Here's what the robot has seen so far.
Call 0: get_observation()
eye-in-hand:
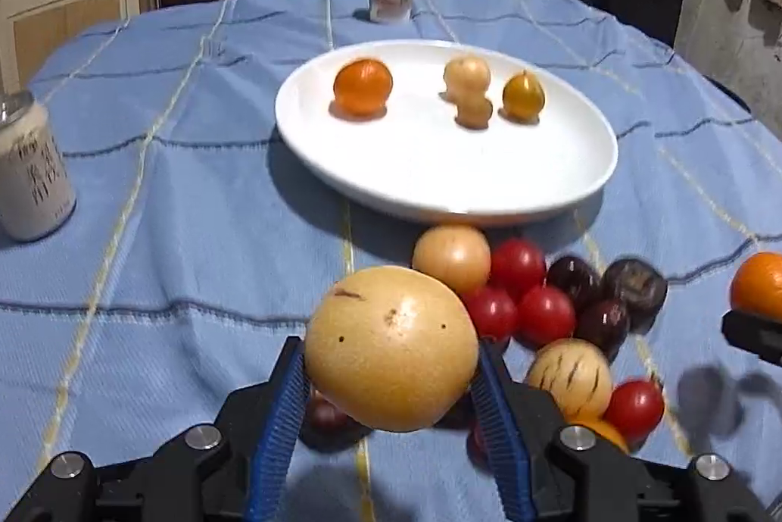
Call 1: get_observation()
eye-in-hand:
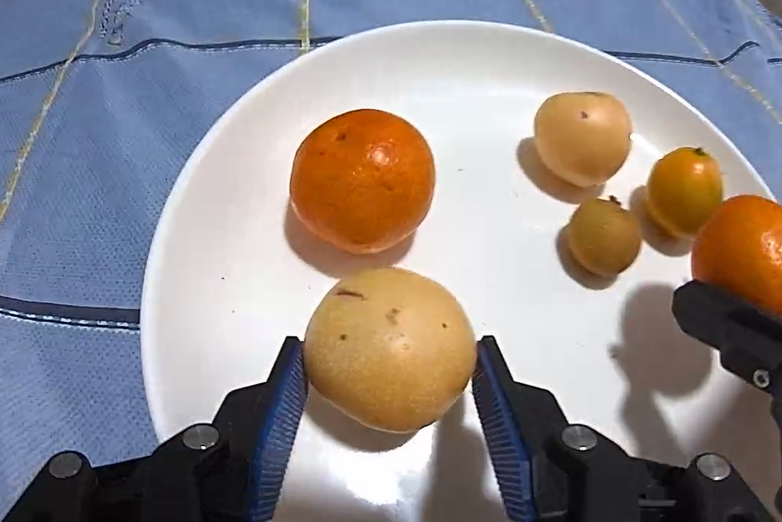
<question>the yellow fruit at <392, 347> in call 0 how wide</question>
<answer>4.2 centimetres</answer>
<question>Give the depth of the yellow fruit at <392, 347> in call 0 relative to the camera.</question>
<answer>10.3 centimetres</answer>
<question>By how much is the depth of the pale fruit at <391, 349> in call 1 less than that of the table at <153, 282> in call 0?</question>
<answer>13.6 centimetres</answer>
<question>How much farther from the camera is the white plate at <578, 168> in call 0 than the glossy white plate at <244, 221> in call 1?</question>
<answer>17.1 centimetres</answer>
